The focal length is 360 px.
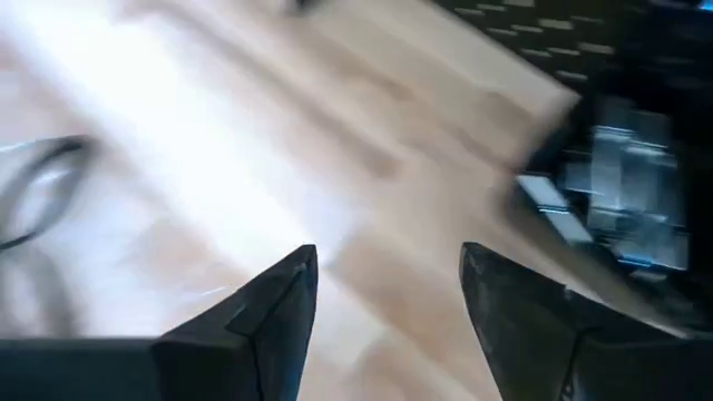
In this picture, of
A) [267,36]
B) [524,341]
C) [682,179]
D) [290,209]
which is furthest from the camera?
[267,36]

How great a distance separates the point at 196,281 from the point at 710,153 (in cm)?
28.5

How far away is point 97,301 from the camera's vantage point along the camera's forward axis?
23.0 cm

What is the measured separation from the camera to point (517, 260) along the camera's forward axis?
0.746ft

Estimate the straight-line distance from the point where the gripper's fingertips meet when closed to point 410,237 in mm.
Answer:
127

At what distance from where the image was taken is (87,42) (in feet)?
0.927

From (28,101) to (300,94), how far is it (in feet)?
0.679

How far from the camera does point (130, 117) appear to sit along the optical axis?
10.40 inches

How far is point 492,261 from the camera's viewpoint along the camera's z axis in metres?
0.087

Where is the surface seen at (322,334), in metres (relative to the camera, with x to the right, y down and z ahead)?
(-0.020, 0.084, 0.220)

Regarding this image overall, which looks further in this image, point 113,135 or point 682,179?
point 113,135

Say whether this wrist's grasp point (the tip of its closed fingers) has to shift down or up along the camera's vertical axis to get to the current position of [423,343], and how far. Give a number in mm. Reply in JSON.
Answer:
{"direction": "down", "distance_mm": 69}

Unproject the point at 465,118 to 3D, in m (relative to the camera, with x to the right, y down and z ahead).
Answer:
(0.078, -0.056, 0.254)

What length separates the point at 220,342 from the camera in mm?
54

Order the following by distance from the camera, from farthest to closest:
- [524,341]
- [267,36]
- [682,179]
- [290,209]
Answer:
1. [267,36]
2. [290,209]
3. [682,179]
4. [524,341]

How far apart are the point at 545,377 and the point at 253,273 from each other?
193 millimetres

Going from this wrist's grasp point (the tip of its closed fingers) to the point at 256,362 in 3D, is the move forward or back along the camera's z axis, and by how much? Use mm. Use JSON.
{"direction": "back", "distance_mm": 51}

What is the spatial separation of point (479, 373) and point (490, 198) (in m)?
0.108

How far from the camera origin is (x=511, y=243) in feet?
0.756

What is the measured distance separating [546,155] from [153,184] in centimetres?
24.2

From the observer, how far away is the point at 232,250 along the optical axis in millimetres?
236

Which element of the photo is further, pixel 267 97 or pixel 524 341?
pixel 267 97

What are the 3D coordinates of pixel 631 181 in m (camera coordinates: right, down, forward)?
(0.129, -0.008, 0.167)

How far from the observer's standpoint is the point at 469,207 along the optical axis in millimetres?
238

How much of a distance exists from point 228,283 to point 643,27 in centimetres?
25.2

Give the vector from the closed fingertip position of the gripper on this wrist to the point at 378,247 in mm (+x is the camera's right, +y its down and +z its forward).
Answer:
(4, 14, 124)

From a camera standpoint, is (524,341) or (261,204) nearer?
(524,341)
